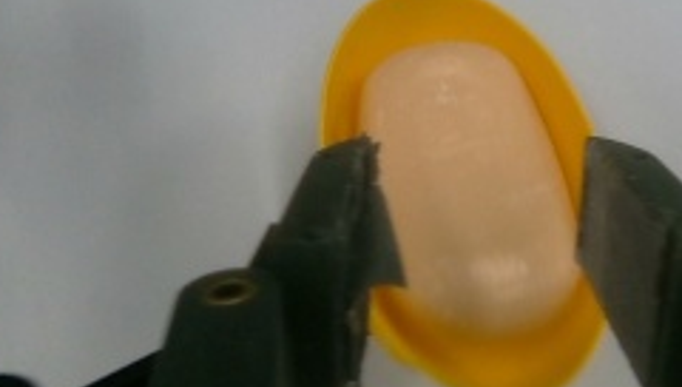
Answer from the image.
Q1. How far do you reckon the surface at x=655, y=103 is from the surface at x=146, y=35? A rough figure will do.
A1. 0.21 m

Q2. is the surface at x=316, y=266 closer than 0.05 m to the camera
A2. no

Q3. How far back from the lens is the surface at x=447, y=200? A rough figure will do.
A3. 0.18 m

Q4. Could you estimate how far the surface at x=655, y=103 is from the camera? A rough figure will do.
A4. 0.23 m

